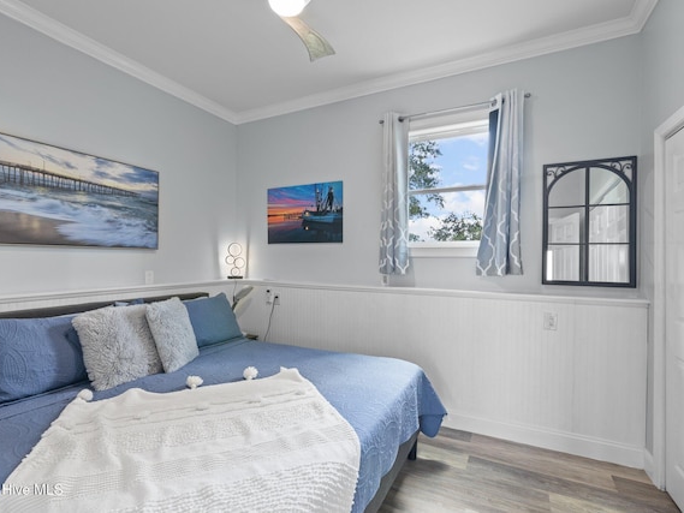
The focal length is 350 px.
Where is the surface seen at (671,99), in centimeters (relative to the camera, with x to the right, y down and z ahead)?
(176, -84, 190)

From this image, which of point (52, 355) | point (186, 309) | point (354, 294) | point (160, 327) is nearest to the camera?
point (52, 355)

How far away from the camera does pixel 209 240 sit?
3.53 m

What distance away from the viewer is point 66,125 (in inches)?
93.6

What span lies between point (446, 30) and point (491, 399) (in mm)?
2623

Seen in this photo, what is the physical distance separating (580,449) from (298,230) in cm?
279

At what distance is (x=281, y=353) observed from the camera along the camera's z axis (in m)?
2.52

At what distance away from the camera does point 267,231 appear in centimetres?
368

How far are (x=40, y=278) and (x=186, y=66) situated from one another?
1923 millimetres

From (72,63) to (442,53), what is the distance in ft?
8.71

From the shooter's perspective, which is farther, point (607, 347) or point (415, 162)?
point (415, 162)

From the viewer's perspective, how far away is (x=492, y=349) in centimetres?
257

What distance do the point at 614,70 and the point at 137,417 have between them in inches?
134

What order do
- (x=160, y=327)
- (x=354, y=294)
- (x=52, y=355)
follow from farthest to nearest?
(x=354, y=294) → (x=160, y=327) → (x=52, y=355)

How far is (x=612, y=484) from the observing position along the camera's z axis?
203cm

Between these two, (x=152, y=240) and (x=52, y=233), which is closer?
(x=52, y=233)

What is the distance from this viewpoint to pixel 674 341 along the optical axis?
191cm

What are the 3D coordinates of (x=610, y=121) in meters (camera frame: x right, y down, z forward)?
(1.79, -0.90, 2.36)

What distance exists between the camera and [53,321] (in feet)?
6.44

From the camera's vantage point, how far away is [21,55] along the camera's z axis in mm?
2152

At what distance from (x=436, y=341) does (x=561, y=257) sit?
107cm

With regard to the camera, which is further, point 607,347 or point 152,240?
point 152,240

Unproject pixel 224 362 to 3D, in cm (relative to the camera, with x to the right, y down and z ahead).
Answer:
(-79, 70, 232)
